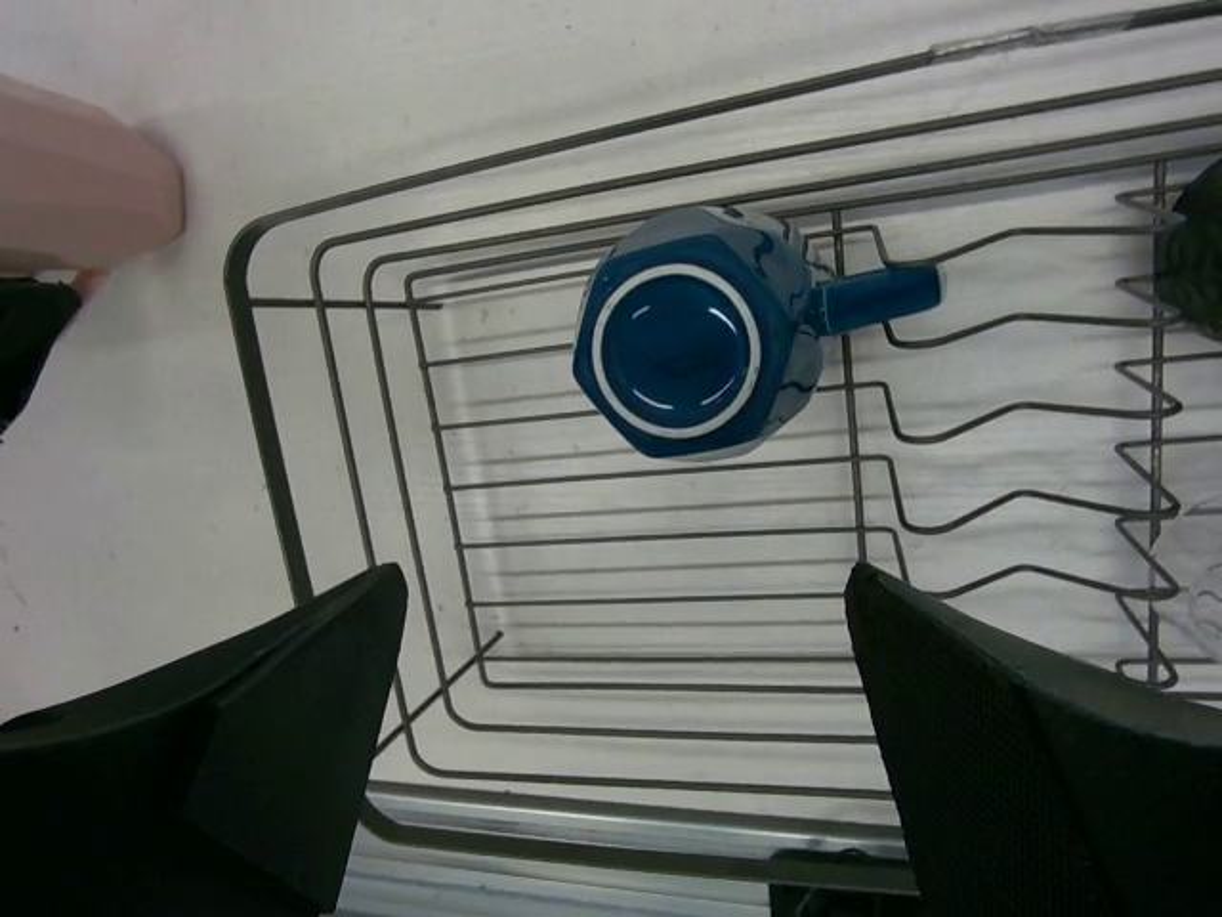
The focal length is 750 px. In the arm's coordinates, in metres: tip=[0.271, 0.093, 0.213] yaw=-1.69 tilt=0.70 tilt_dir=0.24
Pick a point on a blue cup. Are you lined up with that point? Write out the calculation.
Blue cup: at (688, 344)
Spot straight below the gripper: (750, 411)
Gap right in the picture: about -0.001 m
Gap up in the picture: about 0.038 m
Picture right, in the arm's axes = (cos(yaw), sin(yaw)) = (cos(-1.69), sin(-1.69)) = (-0.119, -0.993)
Picture up, in the arm's axes = (-sin(yaw), cos(yaw)) = (0.993, -0.119)
Move = gap right * picture right + gap up * picture up = -0.001 * (-0.119, -0.993) + 0.038 * (0.993, -0.119) = (0.038, -0.004) m
Target = tip + move = (0.271, 0.093) + (0.038, -0.004) = (0.309, 0.089) m
Distance to move = sqrt(0.038^2 + (-0.004)^2) = 0.038 m
Lined up (within 0.02 m)? 0.038 >= 0.02, so no
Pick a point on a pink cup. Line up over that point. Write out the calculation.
Pink cup: at (77, 170)
Spot straight below the gripper: (750, 411)
Gap right in the picture: about -0.288 m
Gap up in the picture: about 0.104 m
Picture right, in the arm's axes = (cos(yaw), sin(yaw)) = (cos(-1.69), sin(-1.69)) = (-0.119, -0.993)
Picture up, in the arm's axes = (-sin(yaw), cos(yaw)) = (0.993, -0.119)
Move = gap right * picture right + gap up * picture up = -0.288 * (-0.119, -0.993) + 0.104 * (0.993, -0.119) = (0.138, 0.274) m
Target = tip + move = (0.271, 0.093) + (0.138, 0.274) = (0.409, 0.367) m
Distance to move = sqrt(0.138^2 + 0.274^2) = 0.307 m
Already lined up (within 0.02 m)? 0.307 >= 0.02, so no
